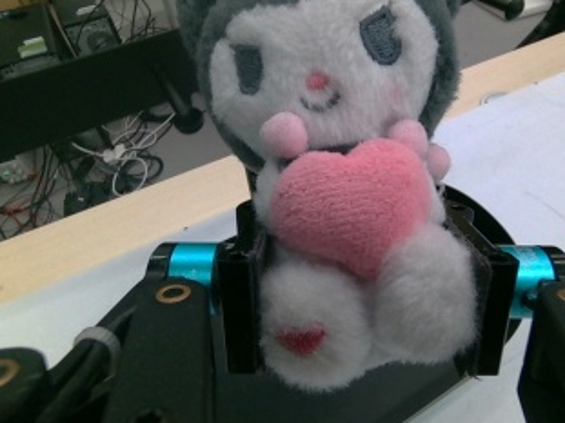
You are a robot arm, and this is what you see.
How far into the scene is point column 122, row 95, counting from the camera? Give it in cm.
about 14.6 cm
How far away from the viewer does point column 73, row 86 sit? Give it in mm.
about 137 mm
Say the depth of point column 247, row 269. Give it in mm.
about 77 mm
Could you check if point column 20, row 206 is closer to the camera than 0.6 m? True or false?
false
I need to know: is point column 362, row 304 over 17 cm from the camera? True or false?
false
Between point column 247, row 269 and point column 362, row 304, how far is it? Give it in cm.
about 2.3 cm
